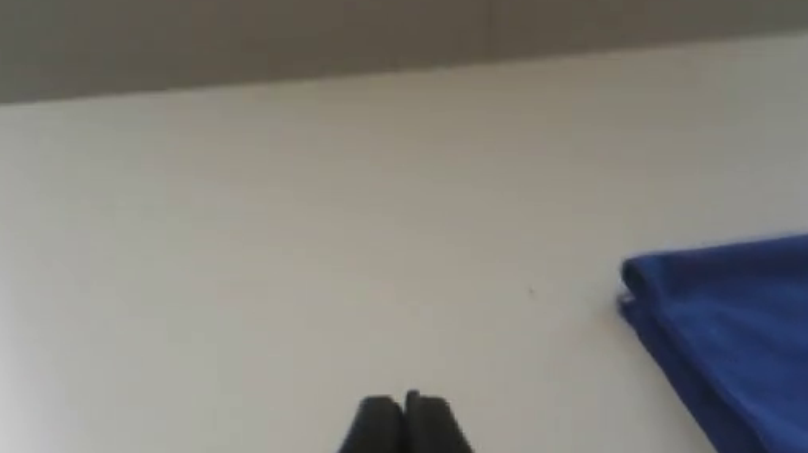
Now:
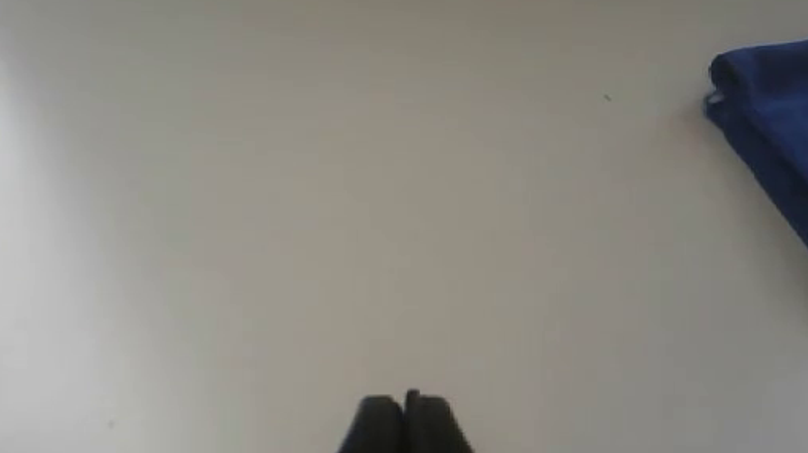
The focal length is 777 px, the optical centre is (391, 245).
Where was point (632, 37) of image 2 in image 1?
[553, 234]
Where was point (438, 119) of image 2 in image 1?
[372, 307]
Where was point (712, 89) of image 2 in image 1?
[624, 289]
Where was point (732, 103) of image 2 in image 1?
[642, 304]
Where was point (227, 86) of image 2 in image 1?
[168, 266]
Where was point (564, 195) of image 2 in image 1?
[490, 390]
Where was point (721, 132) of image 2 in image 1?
[635, 331]
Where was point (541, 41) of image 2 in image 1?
[470, 234]
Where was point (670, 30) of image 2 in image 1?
[587, 230]
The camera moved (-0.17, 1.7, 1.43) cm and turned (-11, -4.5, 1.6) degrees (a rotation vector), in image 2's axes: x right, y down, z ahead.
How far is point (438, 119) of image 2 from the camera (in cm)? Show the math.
In image 1: (372, 307)
Lens distortion: small
With the camera's turn undone = (372, 307) rotated by (11, 4.5, -1.6) degrees = (433, 157)
Disparity in y = 157 - 119 = 38 px
Pixels from centre = 157 - 245 = -88 px
Depth = (focal length · move down - pixels from centre · move ahead) / disparity = (777 · 1.7 - (-88) · 1.43) / 38 = (1320.9 - (-125.84)) / 38 = 1446.74 / 38 = 38.1 cm
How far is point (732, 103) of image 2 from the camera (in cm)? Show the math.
In image 1: (642, 304)
Lens distortion: small
With the camera's turn undone = (642, 304) rotated by (11, 4.5, -1.6) degrees = (712, 146)
Disparity in y = 146 - 103 = 43 px
Pixels from centre = 146 - 245 = -99 px
Depth = (focal length · move down - pixels from centre · move ahead) / disparity = (777 · 1.7 - (-99) · 1.43) / 43 = (1320.9 - (-141.57)) / 43 = 1462.47 / 43 = 34.0 cm
